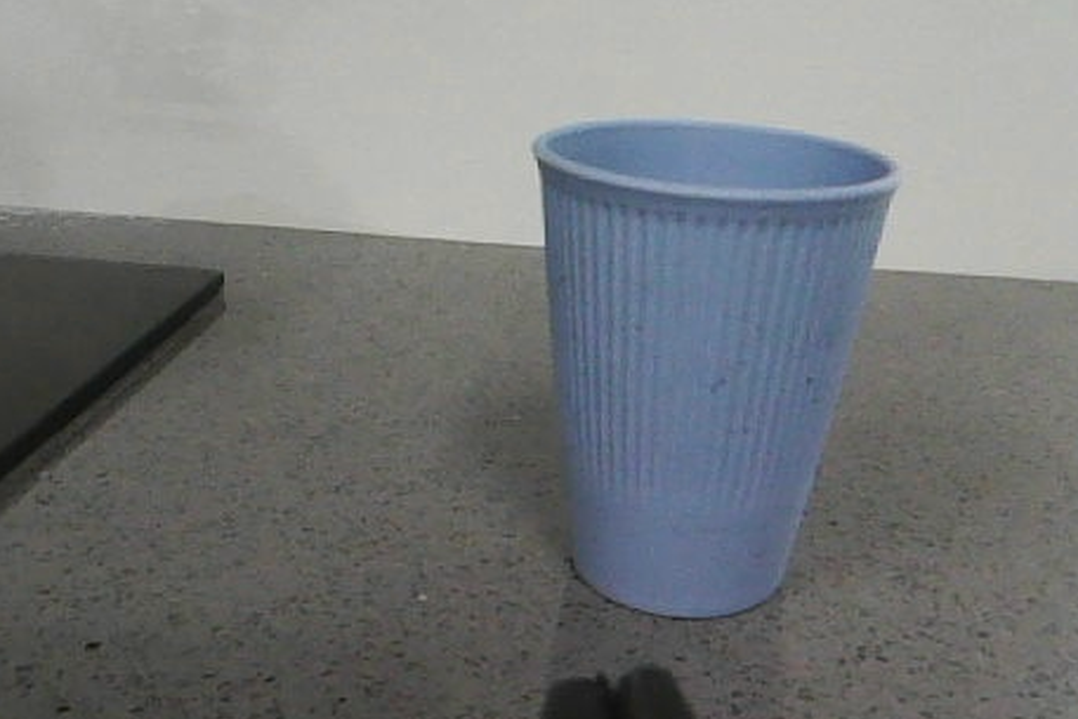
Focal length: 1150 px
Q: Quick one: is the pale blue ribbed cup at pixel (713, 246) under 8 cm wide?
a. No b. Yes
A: b
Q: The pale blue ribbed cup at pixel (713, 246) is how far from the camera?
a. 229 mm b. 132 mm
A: a
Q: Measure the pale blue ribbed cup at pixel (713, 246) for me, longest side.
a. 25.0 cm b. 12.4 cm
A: b
